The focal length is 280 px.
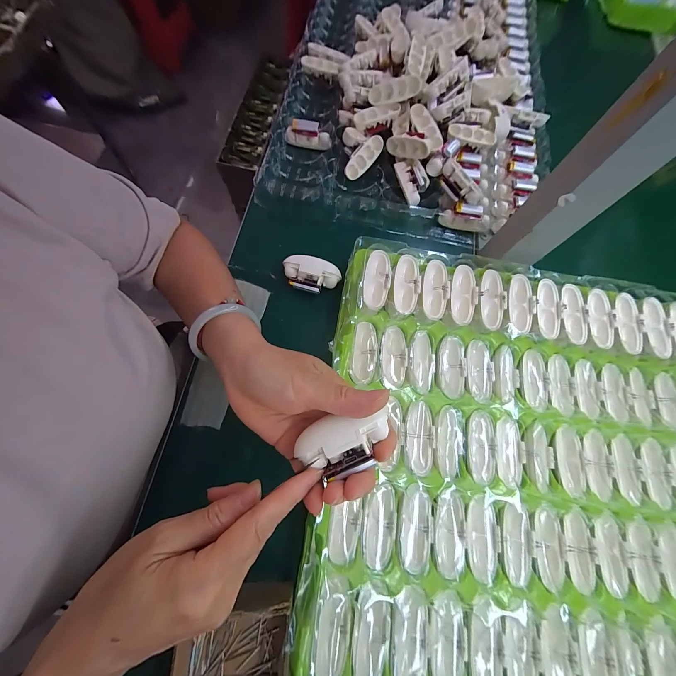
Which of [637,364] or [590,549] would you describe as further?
[637,364]

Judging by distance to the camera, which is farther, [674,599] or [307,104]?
[307,104]

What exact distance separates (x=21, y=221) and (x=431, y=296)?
1.015 feet

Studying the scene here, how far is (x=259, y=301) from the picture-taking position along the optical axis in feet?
1.075

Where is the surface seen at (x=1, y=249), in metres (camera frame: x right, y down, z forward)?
(-0.171, -0.045, 0.145)

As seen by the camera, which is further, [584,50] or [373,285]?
[584,50]

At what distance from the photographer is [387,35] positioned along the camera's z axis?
418 mm

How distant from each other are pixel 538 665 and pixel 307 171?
546 mm

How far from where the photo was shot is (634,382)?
0.313m

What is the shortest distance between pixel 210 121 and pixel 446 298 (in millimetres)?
1687

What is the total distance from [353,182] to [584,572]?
18.62 inches

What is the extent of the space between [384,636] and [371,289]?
0.290 meters

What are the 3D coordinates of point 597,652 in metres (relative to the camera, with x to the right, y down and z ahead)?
(0.210, 0.254, 0.230)

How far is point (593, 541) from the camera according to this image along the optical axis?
260 mm

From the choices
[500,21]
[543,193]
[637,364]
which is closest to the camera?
[543,193]

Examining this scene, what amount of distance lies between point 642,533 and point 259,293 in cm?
44.5

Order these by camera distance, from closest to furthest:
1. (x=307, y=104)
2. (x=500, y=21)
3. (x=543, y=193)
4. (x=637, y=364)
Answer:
(x=543, y=193) < (x=637, y=364) < (x=307, y=104) < (x=500, y=21)

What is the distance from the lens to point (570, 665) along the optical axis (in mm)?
227

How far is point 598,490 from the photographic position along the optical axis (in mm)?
273

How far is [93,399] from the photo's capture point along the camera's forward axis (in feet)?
0.620

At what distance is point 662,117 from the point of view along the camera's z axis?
0.565ft

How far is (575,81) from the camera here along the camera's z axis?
2.206ft

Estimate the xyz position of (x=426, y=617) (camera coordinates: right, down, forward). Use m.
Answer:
(0.071, 0.225, 0.229)
